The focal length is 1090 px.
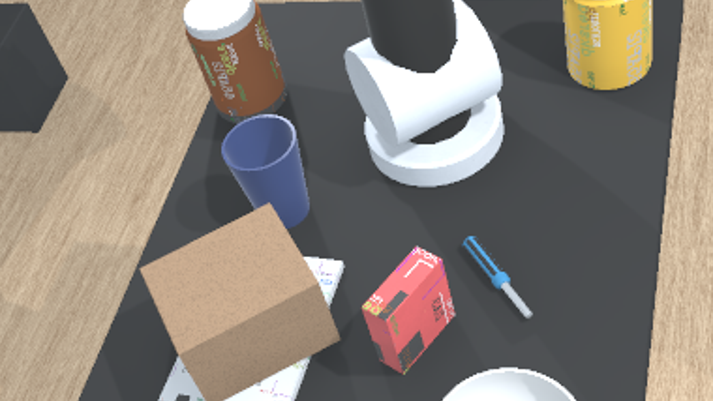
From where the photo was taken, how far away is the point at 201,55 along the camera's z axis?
116.8 cm

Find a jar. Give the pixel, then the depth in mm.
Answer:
(606,14), 1078 mm

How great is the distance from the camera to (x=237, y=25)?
1.142 metres

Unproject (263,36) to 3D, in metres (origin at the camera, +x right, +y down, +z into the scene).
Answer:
(-0.101, -0.177, 1.179)

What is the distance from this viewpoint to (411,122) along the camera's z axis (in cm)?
105.4

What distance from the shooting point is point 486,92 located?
1.081 m

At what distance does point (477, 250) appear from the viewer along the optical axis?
3.400ft

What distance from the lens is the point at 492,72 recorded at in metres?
1.064

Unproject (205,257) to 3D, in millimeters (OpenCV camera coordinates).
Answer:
(-138, 52, 986)

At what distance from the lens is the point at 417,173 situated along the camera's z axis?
3.628 ft

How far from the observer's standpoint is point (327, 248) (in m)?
1.097
